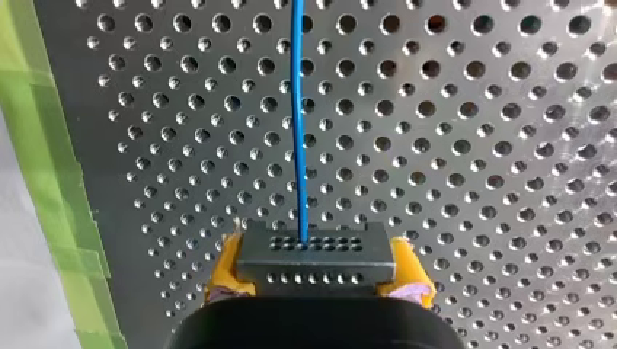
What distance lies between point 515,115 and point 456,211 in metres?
0.063

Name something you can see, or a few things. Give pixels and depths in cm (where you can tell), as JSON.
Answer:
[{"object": "black connector", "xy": [316, 255], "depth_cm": 11.1}, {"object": "blue cable", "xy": [296, 124]}]

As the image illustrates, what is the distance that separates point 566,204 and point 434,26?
0.397 ft

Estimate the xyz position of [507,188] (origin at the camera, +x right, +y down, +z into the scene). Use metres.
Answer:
(0.106, 0.001, 0.237)

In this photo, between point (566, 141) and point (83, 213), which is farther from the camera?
point (83, 213)

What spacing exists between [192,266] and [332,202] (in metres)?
0.116

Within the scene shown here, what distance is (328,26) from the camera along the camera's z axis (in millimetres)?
206

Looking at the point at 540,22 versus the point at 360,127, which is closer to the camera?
the point at 540,22

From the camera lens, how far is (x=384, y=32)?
0.668 ft

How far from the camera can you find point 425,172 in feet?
0.783

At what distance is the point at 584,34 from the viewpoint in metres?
0.191

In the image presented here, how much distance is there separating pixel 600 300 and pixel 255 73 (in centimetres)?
24.7

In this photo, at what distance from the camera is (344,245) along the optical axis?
0.116m

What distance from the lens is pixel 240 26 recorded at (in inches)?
8.34

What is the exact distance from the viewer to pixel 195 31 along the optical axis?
216mm

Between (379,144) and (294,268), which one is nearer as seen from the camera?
(294,268)

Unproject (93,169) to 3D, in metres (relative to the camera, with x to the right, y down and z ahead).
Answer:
(-0.134, -0.011, 0.272)

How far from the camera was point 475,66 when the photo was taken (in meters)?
0.208
